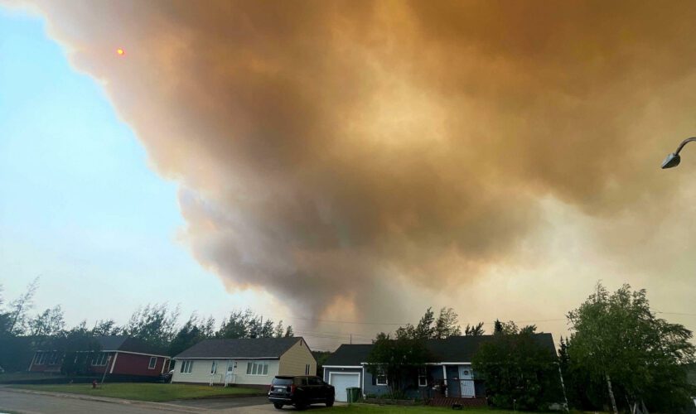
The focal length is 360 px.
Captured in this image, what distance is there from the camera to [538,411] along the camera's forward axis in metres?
24.5

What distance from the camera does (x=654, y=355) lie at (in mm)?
23094

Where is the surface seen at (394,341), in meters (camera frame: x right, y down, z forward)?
(4.13, 11.87, 31.66)

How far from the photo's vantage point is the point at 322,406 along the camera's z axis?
24.7 metres

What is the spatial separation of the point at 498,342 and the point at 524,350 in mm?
1828

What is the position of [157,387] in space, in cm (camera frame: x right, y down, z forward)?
(-1761, 1676, 3325)

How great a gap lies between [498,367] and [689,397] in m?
12.0

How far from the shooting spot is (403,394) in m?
31.4

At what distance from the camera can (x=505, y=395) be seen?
81.5 feet

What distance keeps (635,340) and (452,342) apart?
16840 millimetres

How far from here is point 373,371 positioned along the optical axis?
3161cm

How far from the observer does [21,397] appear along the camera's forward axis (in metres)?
22.3

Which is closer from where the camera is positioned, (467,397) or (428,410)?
(428,410)

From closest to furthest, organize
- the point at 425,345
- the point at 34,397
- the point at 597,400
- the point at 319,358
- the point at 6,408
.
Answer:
the point at 6,408 < the point at 34,397 < the point at 597,400 < the point at 425,345 < the point at 319,358

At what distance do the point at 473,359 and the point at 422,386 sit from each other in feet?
24.6

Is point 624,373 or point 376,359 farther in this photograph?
point 376,359

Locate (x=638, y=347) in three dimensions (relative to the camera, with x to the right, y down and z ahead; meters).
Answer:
(18.83, 9.11, 23.28)

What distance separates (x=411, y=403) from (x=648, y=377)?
1597 cm

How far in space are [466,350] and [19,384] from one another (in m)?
41.8

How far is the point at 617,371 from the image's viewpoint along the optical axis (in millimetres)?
23031

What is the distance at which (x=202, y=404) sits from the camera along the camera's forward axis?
73.9 ft

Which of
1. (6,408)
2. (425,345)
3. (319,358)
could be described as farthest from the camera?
(319,358)

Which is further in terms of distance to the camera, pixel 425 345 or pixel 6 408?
pixel 425 345
